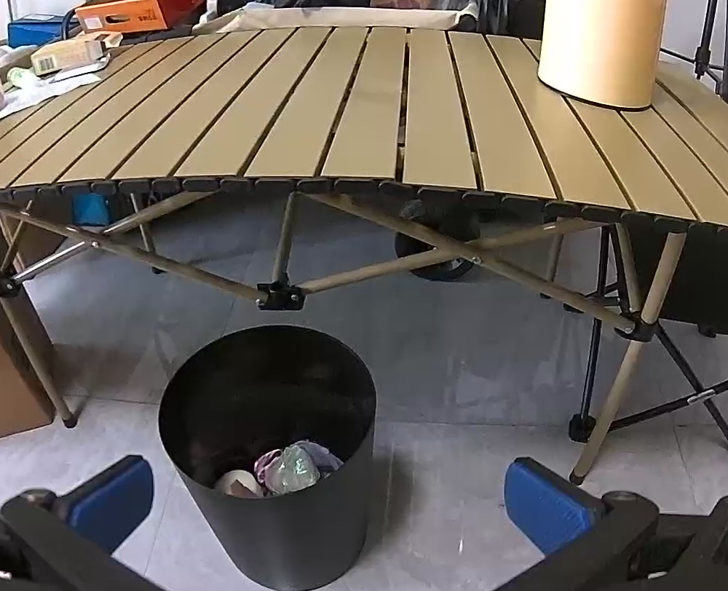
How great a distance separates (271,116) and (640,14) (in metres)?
0.406

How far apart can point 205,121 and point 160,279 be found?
2.262 ft

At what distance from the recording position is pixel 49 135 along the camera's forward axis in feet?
1.697

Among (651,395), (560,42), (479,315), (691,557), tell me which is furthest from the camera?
(479,315)

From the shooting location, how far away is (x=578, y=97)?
55.0 centimetres

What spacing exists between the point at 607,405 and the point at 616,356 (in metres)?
0.343

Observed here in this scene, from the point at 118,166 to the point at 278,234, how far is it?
0.799 meters

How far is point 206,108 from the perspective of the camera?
52.4cm

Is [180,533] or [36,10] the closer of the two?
[180,533]

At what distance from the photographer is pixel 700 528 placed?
7.3 cm

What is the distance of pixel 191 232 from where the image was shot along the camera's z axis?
1.251 meters

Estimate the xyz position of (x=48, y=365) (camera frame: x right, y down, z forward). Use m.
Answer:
(-0.590, 0.124, 0.885)

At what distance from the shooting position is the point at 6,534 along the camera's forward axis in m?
0.068

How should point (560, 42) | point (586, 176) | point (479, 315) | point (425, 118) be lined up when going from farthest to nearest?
1. point (479, 315)
2. point (560, 42)
3. point (425, 118)
4. point (586, 176)

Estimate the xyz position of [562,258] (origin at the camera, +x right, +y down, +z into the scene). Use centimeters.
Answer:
(44.2, -8.7, 114.9)

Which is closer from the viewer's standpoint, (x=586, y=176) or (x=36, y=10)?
(x=586, y=176)

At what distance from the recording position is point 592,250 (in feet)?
3.861

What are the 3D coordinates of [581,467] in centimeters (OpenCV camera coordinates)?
(31.6, 24.2, 70.8)

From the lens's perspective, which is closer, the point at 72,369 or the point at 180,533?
the point at 180,533

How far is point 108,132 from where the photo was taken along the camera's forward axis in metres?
0.498

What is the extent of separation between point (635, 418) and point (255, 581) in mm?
594

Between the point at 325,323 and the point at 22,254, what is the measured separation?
74.7 centimetres

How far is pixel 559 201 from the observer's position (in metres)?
0.373
